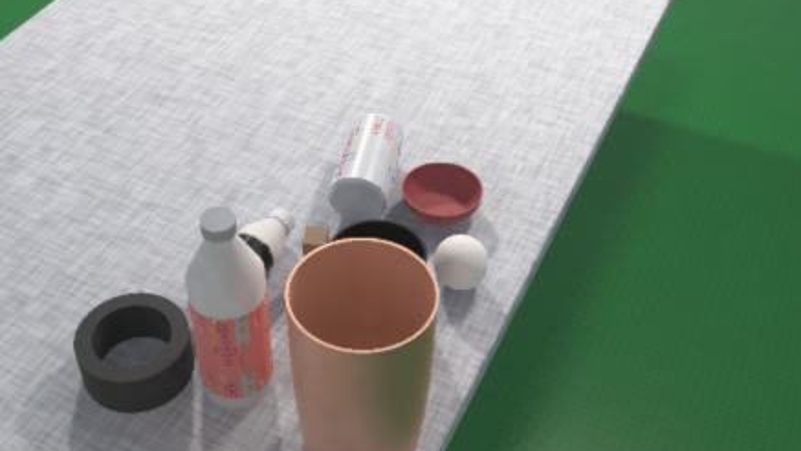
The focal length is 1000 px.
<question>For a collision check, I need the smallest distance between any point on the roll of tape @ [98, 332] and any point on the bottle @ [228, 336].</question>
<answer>~0.4 inches</answer>
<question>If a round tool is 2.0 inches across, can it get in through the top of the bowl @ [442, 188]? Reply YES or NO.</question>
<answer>YES</answer>
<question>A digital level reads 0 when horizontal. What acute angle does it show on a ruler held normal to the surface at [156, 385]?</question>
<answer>~1 deg</answer>
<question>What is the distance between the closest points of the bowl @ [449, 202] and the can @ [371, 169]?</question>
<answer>~0.4 inches</answer>
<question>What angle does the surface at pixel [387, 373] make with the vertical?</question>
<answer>~0 deg</answer>
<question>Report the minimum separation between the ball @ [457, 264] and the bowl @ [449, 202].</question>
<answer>~1.5 inches</answer>
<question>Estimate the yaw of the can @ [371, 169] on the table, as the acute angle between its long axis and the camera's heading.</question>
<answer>~8 deg</answer>
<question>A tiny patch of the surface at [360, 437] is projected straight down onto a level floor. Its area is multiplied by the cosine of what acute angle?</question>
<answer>~88 deg</answer>
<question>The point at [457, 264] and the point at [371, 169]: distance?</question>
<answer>~6.0 inches</answer>
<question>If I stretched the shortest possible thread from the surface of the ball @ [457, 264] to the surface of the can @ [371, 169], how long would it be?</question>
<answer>~3.3 inches</answer>
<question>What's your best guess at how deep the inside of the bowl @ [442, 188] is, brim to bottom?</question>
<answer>~1.1 inches</answer>
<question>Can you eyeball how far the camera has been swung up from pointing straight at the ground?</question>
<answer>~46 deg</answer>
